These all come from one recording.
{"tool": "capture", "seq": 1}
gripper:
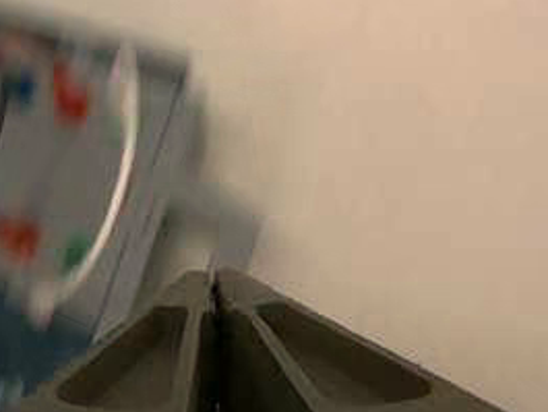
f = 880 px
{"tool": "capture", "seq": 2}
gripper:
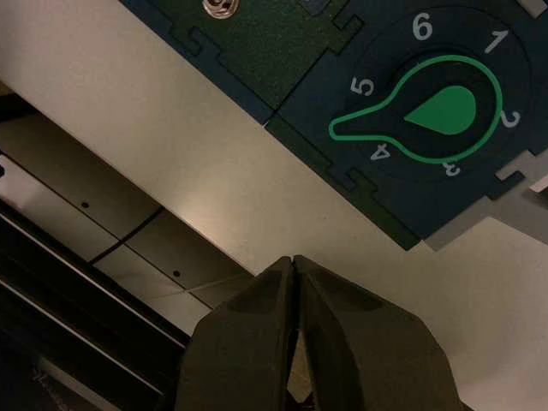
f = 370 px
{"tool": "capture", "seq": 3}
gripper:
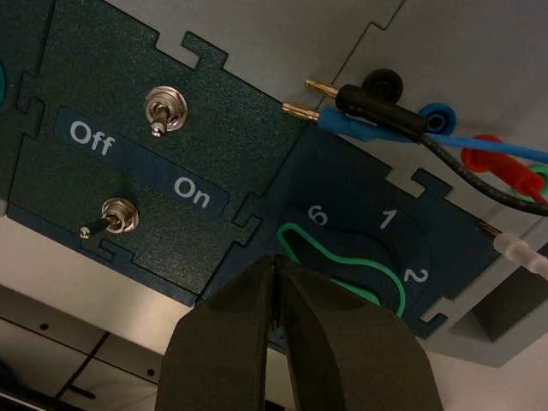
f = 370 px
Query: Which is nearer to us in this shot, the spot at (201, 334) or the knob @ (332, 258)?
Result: spot at (201, 334)
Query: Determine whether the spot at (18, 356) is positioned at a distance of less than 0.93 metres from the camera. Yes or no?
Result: yes
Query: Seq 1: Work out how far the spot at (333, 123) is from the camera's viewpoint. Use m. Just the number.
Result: 0.422
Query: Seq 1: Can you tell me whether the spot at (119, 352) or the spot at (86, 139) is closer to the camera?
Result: spot at (119, 352)
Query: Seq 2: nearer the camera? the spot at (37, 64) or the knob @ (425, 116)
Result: knob @ (425, 116)
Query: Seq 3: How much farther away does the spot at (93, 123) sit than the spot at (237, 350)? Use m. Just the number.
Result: 0.069
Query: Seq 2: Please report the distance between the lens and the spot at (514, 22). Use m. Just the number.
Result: 0.138
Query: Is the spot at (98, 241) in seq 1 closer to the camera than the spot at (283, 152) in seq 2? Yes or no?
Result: no
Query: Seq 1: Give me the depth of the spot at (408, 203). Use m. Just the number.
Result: 0.416
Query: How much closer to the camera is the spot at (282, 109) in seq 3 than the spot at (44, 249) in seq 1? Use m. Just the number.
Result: 0.196
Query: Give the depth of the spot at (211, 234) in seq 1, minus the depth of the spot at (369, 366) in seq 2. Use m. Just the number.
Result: 0.272
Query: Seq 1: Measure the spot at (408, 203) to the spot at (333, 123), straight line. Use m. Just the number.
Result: 0.051
